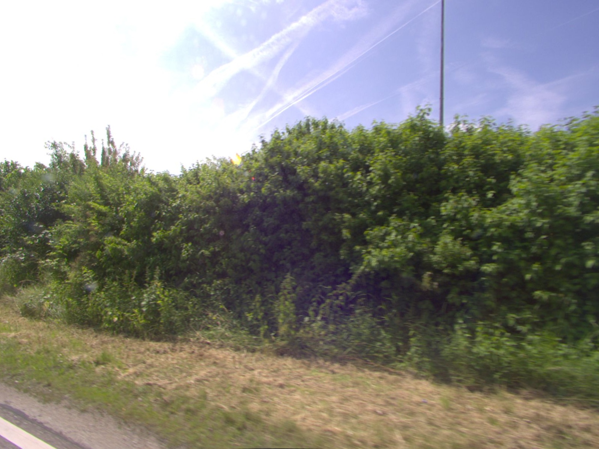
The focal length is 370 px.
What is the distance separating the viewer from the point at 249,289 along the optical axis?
6.76 metres

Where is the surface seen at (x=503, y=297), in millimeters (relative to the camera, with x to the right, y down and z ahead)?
(2715, 933, 5063)

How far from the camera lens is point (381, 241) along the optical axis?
558cm

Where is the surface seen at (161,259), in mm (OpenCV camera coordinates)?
(-2858, 702, 7457)

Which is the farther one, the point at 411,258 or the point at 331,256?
the point at 331,256

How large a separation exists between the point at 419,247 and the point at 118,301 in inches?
223

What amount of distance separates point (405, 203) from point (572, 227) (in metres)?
2.07

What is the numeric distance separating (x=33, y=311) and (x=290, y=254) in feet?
22.0

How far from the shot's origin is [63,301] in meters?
7.80

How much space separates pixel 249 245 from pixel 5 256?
10976 millimetres

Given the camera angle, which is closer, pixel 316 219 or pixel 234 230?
pixel 316 219

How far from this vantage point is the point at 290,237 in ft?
21.9

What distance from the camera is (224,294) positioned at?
6.59m

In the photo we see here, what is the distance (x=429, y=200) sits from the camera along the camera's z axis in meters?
6.17

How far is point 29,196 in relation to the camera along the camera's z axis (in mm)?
11626

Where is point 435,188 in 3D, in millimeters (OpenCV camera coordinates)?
(2208, -564, 6176)

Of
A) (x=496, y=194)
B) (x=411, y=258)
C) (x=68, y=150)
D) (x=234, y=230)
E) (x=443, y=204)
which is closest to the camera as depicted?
(x=411, y=258)

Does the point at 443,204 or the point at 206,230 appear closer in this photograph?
the point at 443,204

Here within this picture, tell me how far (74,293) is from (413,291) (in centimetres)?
700

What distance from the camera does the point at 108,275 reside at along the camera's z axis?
8.22 meters

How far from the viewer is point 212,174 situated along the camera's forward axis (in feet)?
26.6

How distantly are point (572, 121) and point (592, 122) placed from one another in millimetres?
344

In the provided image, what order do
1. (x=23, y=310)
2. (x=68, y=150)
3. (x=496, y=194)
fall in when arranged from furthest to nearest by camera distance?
(x=68, y=150), (x=23, y=310), (x=496, y=194)
